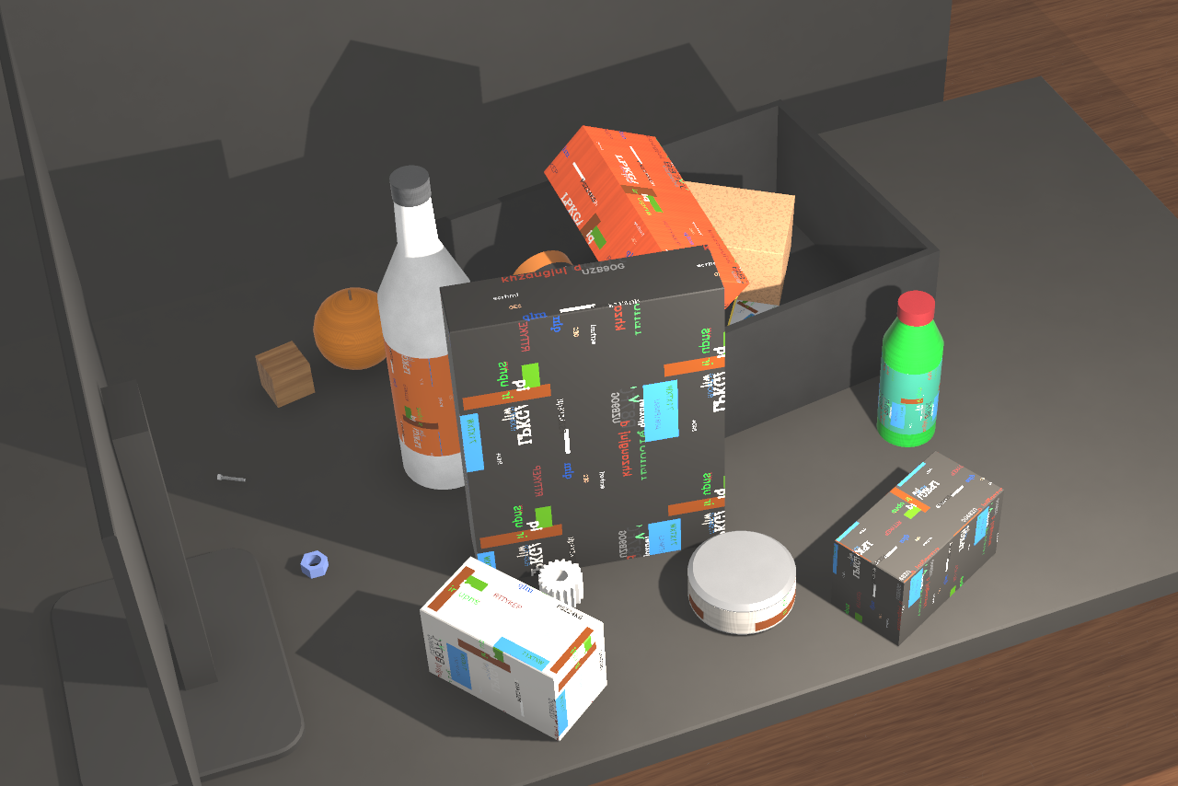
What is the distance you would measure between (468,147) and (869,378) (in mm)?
604

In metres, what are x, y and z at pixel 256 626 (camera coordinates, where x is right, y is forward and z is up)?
(-0.263, 1.578, -0.184)

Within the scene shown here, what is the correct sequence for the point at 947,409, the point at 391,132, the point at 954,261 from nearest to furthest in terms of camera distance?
the point at 947,409 < the point at 954,261 < the point at 391,132

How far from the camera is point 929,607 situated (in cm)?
155.6

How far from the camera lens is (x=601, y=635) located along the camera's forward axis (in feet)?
4.879

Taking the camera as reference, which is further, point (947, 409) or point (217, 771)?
point (947, 409)

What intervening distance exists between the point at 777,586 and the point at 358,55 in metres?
0.795

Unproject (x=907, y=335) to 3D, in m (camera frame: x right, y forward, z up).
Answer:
(0.260, 1.630, 0.047)

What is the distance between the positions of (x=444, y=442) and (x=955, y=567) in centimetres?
42.7

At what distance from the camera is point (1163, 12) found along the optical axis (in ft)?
10.657

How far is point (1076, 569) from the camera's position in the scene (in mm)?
1595

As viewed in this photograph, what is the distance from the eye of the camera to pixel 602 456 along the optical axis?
1539mm

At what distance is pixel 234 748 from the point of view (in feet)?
4.895

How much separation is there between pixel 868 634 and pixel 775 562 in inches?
3.57

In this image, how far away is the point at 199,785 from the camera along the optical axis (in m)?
1.319

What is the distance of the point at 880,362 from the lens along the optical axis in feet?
5.771

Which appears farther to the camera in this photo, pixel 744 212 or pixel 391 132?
pixel 391 132
